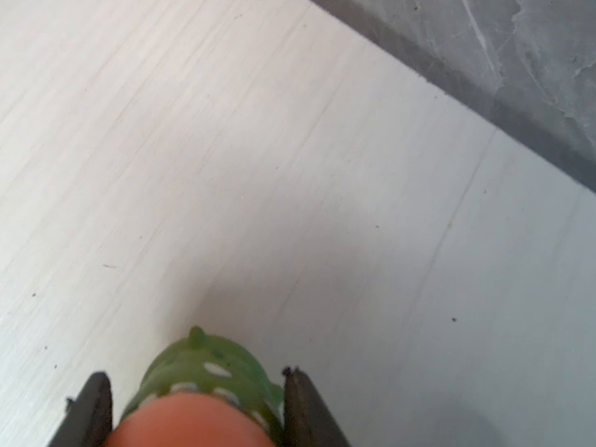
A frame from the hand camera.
Query: Compute the depth of the shelf at (70, 109) in camera coordinates. I need it in millimeters. Number only.
Result: 121
Query: how about the point at (518, 90), is it farther than 520 millimeters from the camera
Answer yes or no.
Result: no
Query: Who is nearer to the camera, the point at (256, 256) or the point at (95, 411)?
Result: point at (95, 411)
Query: Which of the point at (163, 440) and the point at (409, 348) is at the front, depth-wise?
Result: point at (163, 440)
Query: How far off is the shelf at (70, 109) from the point at (78, 160) (millimeters)? Number only.
Result: 17
Query: Let me know the depth of the point at (78, 160). I need it in millimeters. Number only.
Result: 120
Query: Estimate the distance that separates the point at (95, 411) and the point at (163, 440). I need it in millimeters. Number only.
Result: 18
Query: distance camera the point at (22, 220)
I need it in millimeters. Number only.
Result: 113
